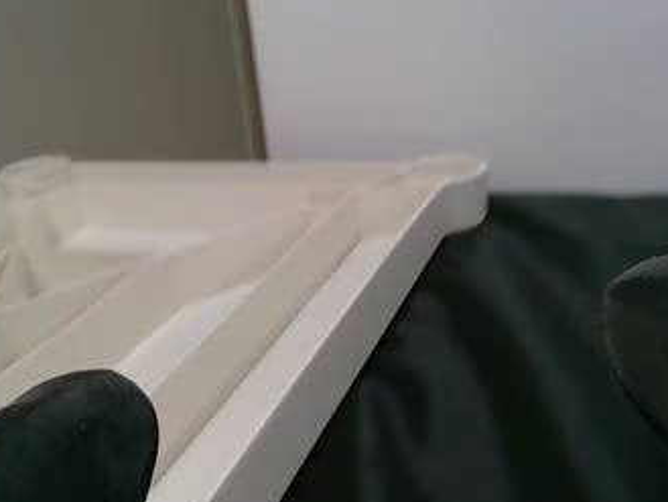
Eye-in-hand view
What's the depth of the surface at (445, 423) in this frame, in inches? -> 12.6 inches
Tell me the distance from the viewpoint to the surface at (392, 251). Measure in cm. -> 40.8 centimetres
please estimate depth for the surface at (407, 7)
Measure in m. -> 0.524 metres
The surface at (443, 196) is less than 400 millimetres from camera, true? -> No
